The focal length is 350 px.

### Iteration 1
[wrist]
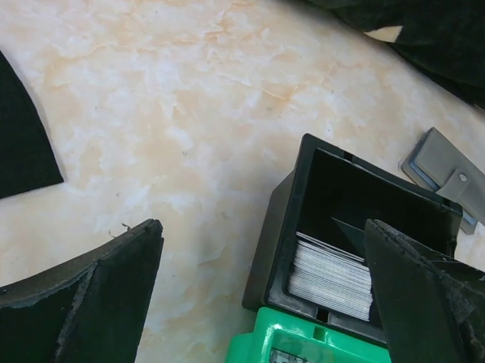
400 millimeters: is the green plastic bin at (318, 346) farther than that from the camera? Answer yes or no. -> no
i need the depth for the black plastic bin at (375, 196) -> 270 millimeters

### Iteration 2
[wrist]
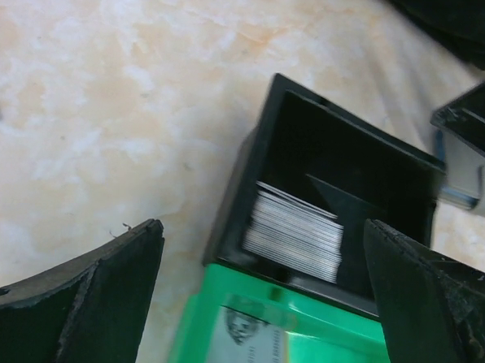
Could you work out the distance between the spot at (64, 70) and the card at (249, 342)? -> 219 millimeters
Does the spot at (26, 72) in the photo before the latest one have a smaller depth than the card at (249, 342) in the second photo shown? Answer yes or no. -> no

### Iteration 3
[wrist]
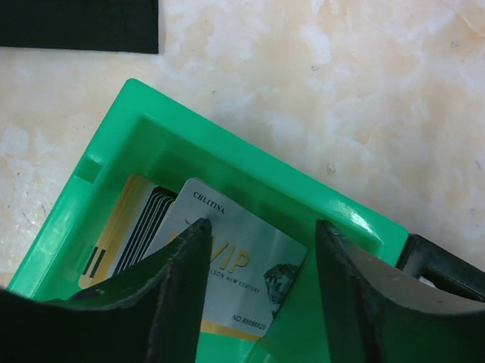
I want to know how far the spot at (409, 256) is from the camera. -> 134 millimeters
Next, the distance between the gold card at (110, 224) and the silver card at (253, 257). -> 59 millimeters
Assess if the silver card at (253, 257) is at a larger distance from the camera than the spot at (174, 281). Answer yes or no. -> yes
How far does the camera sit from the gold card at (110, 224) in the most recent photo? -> 138 millimeters
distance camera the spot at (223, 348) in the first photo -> 243 millimeters

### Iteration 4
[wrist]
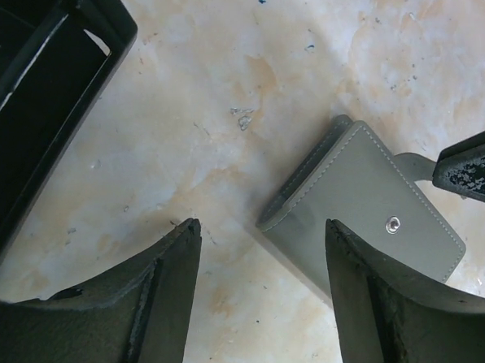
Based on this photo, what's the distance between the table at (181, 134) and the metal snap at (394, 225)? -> 114 millimeters
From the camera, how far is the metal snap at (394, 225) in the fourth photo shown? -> 174 millimeters
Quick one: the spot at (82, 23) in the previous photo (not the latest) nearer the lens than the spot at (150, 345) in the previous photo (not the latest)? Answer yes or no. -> no
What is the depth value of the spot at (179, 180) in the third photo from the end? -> 252 millimeters
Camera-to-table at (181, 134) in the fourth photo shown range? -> 161 millimeters
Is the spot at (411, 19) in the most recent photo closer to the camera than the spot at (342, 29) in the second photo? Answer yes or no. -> yes
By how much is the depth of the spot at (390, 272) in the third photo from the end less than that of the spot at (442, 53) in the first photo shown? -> 288 millimeters
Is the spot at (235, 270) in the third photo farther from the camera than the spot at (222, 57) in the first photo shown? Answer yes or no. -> no
